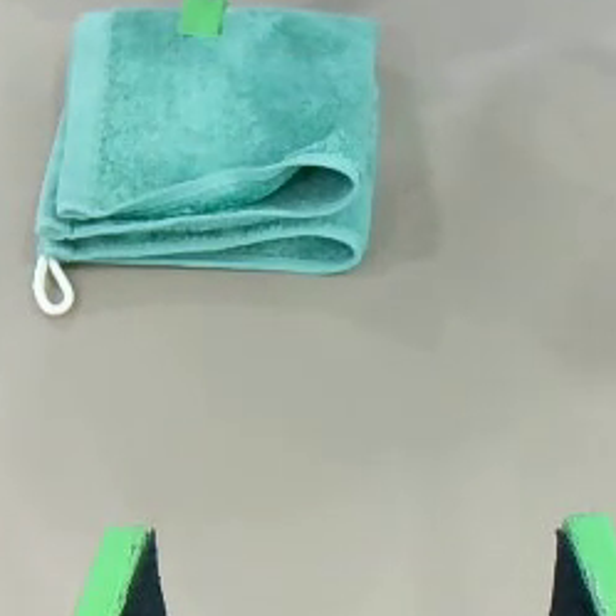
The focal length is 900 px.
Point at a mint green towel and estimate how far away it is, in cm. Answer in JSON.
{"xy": [221, 149], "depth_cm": 47.0}
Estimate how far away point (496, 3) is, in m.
0.57
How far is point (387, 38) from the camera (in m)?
0.54
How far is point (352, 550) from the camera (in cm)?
36.7
